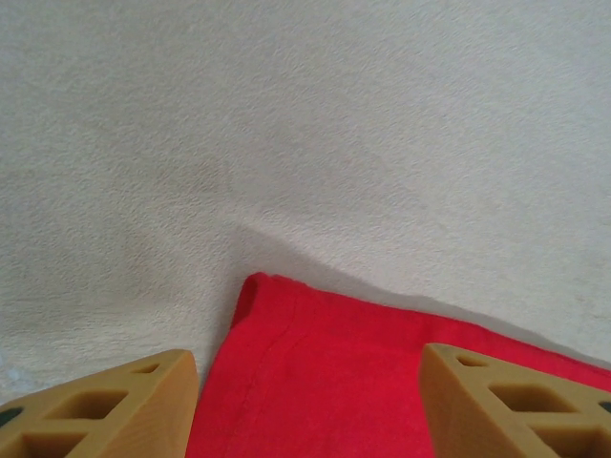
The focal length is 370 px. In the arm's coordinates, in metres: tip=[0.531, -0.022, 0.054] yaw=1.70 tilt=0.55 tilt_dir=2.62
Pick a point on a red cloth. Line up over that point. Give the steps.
Red cloth: pixel (312, 379)
Going straight down, the gripper lands at: (274, 330)
Gap right in the image ≈ 0.015 m
Gap up in the image ≈ -0.019 m
Image right, in the arm's axes = (cos(yaw), sin(yaw)) = (cos(1.70), sin(1.70)) = (-0.129, 0.992)
Image up, in the arm's axes = (-sin(yaw), cos(yaw)) = (-0.992, -0.129)
Move = gap right × image right + gap up × image up = 0.015 × (-0.129, 0.992) + (-0.019) × (-0.992, -0.129) = (0.017, 0.017) m
Target = tip + move = (0.531, -0.022) + (0.017, 0.017) = (0.548, -0.005) m
Length of the move = √(0.017² + 0.017²) = 0.024 m
Lined up to begin with (within 0.02 m)? 0.024 ≥ 0.02, so no
